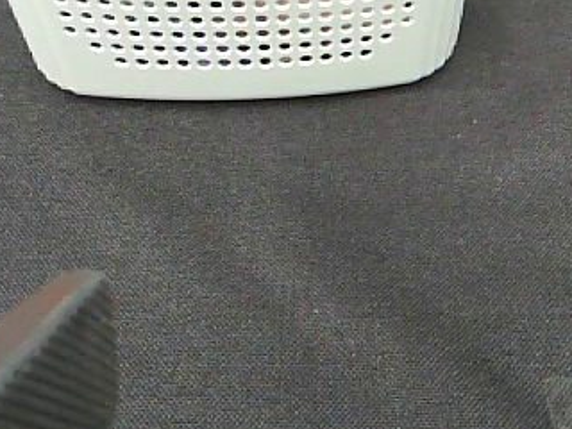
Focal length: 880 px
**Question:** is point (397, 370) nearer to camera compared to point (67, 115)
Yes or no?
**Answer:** Yes

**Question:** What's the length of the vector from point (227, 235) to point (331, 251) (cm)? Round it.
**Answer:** Approx. 5cm

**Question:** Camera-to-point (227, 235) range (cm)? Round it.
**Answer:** Approx. 43cm

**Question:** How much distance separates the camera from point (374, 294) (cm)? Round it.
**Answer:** Approx. 41cm

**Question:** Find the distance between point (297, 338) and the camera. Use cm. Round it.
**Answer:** Approx. 40cm

